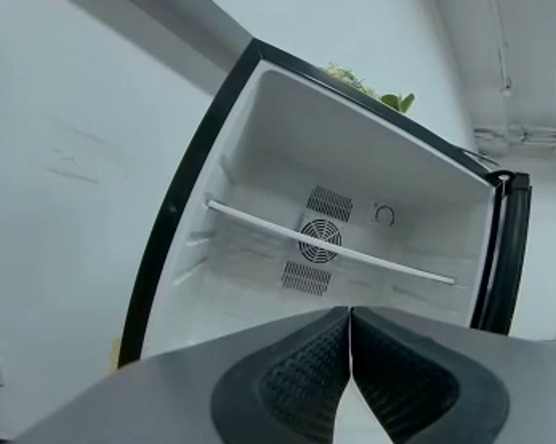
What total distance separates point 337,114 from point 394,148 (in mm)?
90

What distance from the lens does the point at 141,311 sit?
210mm

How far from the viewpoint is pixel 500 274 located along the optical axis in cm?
23.2

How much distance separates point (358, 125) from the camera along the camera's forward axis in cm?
26.0

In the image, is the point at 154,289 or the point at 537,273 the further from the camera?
the point at 537,273

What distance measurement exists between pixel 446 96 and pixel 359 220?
6.186 ft

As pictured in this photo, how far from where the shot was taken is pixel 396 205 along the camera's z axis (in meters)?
0.450

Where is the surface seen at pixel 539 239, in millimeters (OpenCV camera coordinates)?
(3143, 344, 1885)

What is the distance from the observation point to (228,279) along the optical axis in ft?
1.362

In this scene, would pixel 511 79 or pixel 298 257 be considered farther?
pixel 511 79

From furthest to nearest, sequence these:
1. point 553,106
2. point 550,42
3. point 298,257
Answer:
point 553,106, point 550,42, point 298,257

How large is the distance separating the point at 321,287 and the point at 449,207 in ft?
0.891

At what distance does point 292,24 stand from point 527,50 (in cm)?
234.5

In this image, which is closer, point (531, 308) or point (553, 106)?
point (553, 106)

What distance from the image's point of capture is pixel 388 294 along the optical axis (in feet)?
1.423

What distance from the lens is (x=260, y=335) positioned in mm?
90

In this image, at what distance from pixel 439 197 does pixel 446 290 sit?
158 millimetres

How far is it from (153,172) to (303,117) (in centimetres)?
48.6

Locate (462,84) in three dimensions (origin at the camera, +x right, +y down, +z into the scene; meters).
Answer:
(1.846, -1.430, 1.752)

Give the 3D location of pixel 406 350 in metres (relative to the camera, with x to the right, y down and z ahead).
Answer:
(0.040, 0.045, 0.070)

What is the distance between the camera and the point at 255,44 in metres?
0.224

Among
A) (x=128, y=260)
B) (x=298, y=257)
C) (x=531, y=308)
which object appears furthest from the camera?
(x=531, y=308)

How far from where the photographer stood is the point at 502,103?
5.504 ft
